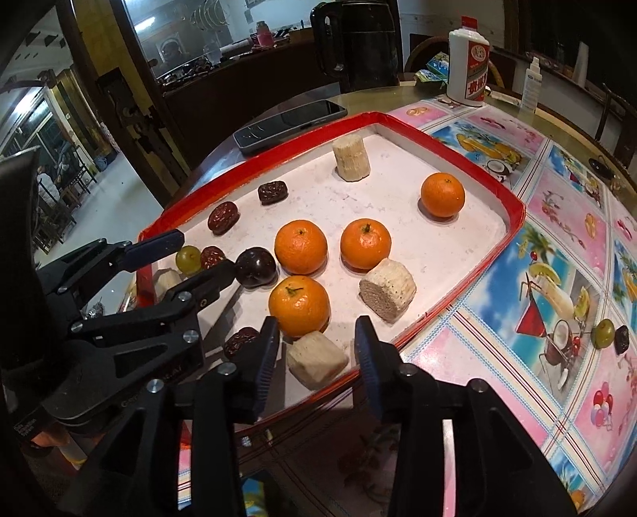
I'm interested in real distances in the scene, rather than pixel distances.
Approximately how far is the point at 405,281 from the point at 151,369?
0.129m

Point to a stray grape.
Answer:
(603, 333)

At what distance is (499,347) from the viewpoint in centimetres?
12.1

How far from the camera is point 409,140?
226 mm

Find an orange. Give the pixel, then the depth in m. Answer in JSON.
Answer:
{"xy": [299, 306], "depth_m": 0.130}

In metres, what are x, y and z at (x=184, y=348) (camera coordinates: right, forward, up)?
(-0.053, 0.084, -0.035)

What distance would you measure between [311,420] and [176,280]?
13.9cm

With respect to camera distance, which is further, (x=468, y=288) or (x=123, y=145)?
(x=123, y=145)

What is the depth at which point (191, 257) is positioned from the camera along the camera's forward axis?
0.178 m

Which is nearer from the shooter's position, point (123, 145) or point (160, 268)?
point (160, 268)

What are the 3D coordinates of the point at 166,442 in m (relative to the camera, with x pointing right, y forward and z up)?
(-0.043, 0.046, -0.052)

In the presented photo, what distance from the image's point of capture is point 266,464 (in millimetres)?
108

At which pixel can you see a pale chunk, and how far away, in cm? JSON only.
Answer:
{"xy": [317, 360], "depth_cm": 11.6}

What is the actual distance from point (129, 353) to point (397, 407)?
101mm

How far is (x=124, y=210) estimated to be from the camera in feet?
6.135

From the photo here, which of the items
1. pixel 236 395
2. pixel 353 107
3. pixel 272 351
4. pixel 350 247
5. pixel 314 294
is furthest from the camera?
pixel 353 107

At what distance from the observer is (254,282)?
0.164 m

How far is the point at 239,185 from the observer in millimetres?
228

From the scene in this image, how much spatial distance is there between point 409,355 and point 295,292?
0.259 ft

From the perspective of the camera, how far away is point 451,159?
19.1cm
